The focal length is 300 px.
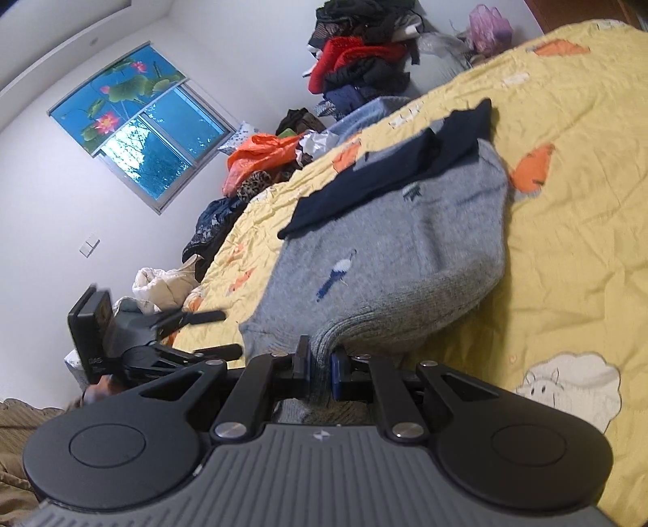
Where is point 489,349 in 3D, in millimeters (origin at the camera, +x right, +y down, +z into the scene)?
(119, 55, 183)

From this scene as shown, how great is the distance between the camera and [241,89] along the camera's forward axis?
8.903ft

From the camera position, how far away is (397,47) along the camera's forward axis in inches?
58.37

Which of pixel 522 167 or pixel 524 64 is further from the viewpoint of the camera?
pixel 524 64

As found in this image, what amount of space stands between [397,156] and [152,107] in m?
2.731

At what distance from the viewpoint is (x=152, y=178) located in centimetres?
219.3

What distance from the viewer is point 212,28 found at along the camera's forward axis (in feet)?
7.140

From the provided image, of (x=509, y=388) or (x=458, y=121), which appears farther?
(x=458, y=121)

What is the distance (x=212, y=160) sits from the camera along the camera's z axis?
98.30 inches

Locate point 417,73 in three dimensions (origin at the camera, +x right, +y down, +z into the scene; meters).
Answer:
(0.603, -1.222, 1.501)

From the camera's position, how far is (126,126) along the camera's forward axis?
2009 millimetres

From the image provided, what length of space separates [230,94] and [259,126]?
49.3 centimetres

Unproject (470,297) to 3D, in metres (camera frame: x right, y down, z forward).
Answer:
(0.091, 0.016, 0.166)

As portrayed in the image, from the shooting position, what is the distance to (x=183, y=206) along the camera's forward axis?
7.662 feet

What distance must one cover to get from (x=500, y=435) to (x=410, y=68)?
6.683ft

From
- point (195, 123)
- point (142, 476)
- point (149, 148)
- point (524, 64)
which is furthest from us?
point (195, 123)

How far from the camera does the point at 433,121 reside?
1.632ft

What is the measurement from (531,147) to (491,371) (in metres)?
0.265

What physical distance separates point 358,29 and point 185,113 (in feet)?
5.845

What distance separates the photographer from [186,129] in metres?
2.397

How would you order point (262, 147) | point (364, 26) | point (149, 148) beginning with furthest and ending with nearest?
point (149, 148) > point (364, 26) > point (262, 147)

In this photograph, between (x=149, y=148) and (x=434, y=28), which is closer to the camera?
(x=434, y=28)

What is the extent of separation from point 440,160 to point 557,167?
0.180m
